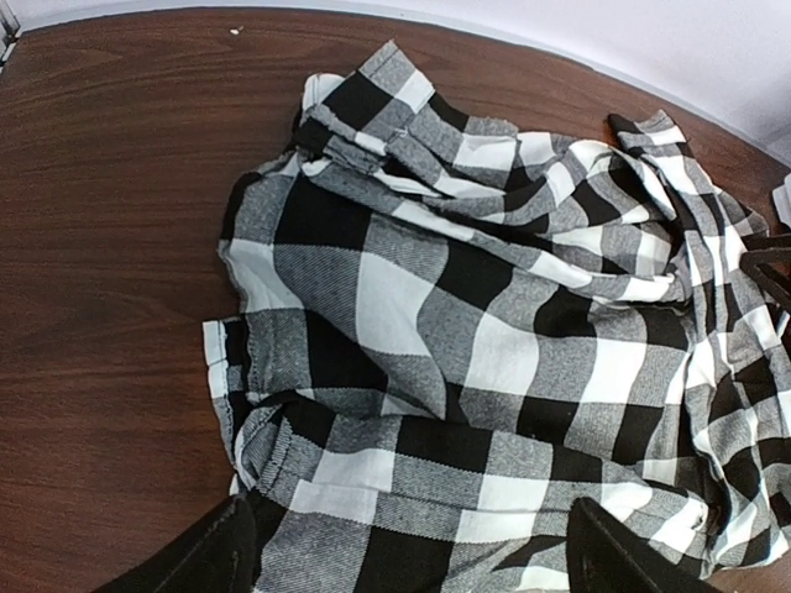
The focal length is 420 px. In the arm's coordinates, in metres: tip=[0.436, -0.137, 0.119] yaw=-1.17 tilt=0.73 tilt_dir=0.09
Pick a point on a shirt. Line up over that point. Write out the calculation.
Shirt: pixel (470, 309)
Going straight down, the gripper lands at: (363, 481)
Offset right in the image ≈ 0.052 m
Offset up in the image ≈ 0.079 m
Image right, in the arm's axes = (cos(yaw), sin(yaw)) = (cos(-1.17), sin(-1.17)) = (0.390, -0.921)
Image up, in the arm's axes = (-sin(yaw), cos(yaw)) = (0.921, 0.390)
Move = offset right × image right + offset up × image up = 0.052 × (0.390, -0.921) + 0.079 × (0.921, 0.390) = (0.093, -0.017) m
Goal = tip + move = (0.436, -0.137) + (0.093, -0.017) = (0.529, -0.154) m
Length of the move = √(0.093² + (-0.017)²) = 0.095 m
Lined up to begin with (within 0.02 m)? 0.095 ≥ 0.02, so no
